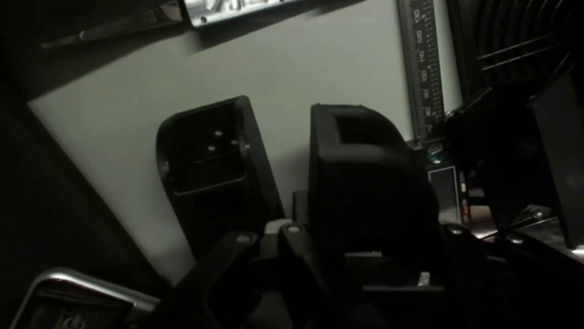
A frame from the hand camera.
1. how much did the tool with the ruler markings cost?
can't tell that from the photo.
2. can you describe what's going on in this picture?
it's a dim view looking down past a black two-jaw gripper at a pale work surface. around the edges there are a tool with a marked scale, some dark black parts and a few shiny metal-looking items.
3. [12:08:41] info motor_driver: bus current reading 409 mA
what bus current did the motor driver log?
409 mA
4. the depth at the caliper at x=421, y=64? In inches, please.
The range from the camera to the caliper at x=421, y=64 is 6.9 inches.
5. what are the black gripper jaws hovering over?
they're over a pale, flat surface that looks like a tabletop or sheet.
6. Looking at this photo, what's the depth of the spot at x=308, y=114? In inches, please.
The distance between the lens and the spot at x=308, y=114 is 7.4 inches.
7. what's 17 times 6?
17 times 6 is 102.
8. Give the depth of the spot at x=185, y=270 relative to the camera. In inches, please.
The scene depth at the spot at x=185, y=270 is 4.0 inches.
